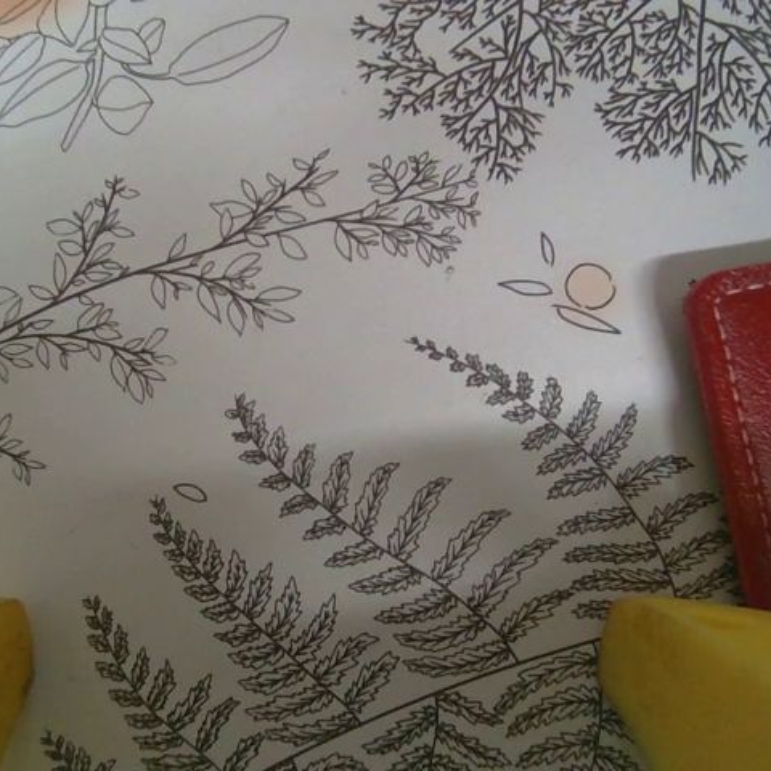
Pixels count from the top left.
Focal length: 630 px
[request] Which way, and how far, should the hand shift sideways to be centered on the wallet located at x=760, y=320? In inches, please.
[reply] 2.3 right
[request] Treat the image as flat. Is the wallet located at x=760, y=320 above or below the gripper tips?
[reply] above
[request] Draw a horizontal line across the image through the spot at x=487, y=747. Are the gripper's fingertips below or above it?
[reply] above
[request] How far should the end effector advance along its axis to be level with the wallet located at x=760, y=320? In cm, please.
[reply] 1.2
